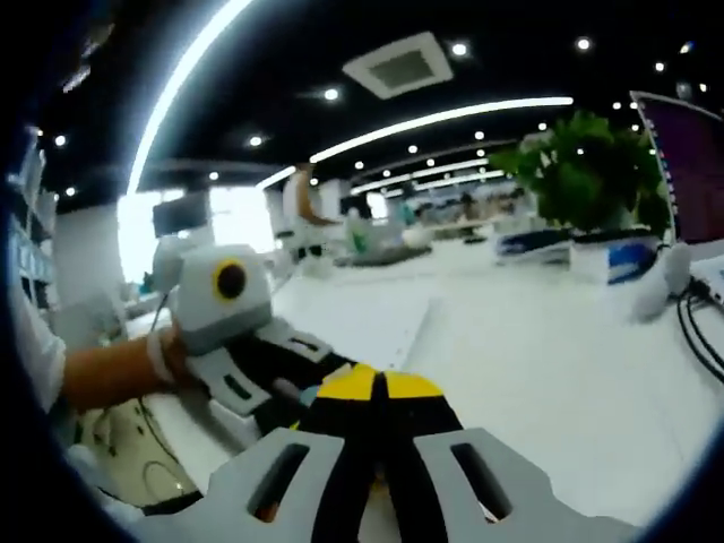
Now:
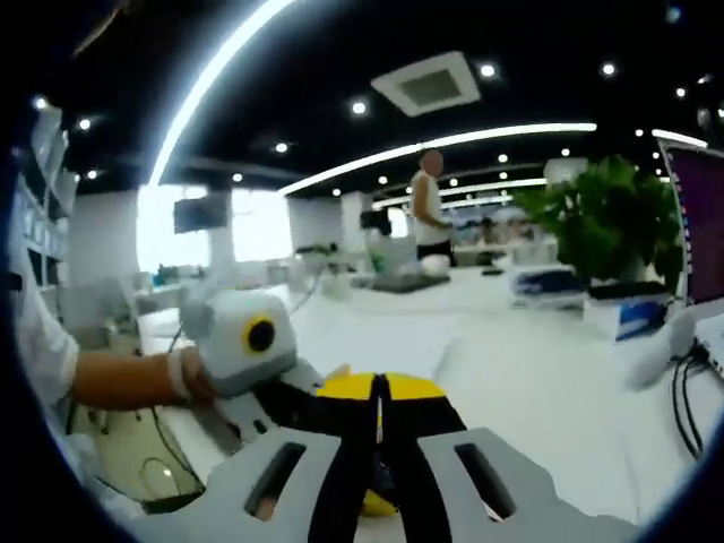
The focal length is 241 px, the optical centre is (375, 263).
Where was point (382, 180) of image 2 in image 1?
[359, 165]
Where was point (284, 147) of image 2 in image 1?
[258, 141]
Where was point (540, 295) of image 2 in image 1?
[523, 253]
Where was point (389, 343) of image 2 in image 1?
[372, 308]
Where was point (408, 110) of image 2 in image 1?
[381, 93]
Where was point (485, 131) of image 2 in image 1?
[460, 109]
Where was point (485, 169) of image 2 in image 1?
[462, 147]
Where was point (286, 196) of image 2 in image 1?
[265, 190]
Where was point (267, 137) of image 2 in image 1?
[241, 132]
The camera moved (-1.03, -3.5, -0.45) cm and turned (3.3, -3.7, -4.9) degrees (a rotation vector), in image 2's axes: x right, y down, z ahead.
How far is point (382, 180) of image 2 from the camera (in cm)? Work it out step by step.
In image 1: (359, 165)
Lens distortion: small
Corrected for the turn = (359, 165) rotated by (-3.3, 3.7, 4.9) degrees = (382, 181)
Parallax in y = 181 - 180 = 1 px, too small to triangulate
Estimated depth ≈ 564.4 cm
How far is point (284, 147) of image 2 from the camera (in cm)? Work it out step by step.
In image 1: (258, 141)
Lens distortion: too large to triangulate
Estimated depth ≈ 362.8 cm
